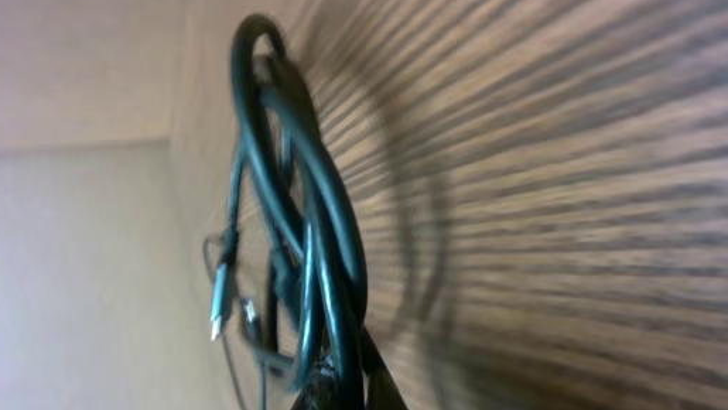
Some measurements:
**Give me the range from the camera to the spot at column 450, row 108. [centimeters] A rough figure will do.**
9 cm

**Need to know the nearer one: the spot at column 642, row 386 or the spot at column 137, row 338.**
The spot at column 642, row 386

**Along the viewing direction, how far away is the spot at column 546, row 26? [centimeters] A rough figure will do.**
7 cm

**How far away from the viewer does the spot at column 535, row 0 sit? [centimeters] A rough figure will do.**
7 cm

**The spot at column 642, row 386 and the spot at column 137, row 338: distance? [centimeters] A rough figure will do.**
82 cm

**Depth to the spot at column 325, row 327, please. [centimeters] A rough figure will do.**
9 cm

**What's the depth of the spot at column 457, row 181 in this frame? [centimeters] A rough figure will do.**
9 cm

